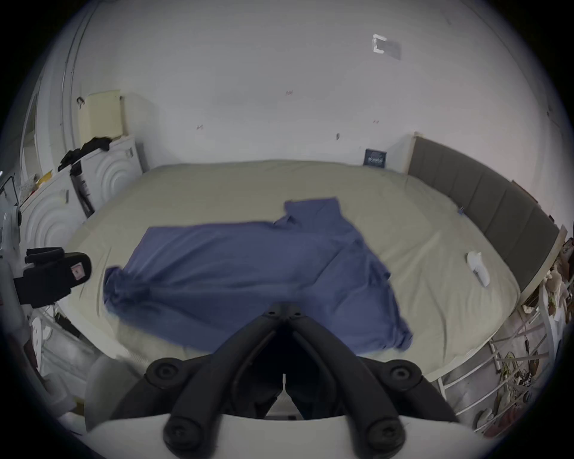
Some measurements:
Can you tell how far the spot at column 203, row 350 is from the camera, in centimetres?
20 cm.
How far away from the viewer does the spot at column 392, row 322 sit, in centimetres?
20 cm.
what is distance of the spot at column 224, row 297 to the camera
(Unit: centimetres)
27 cm.
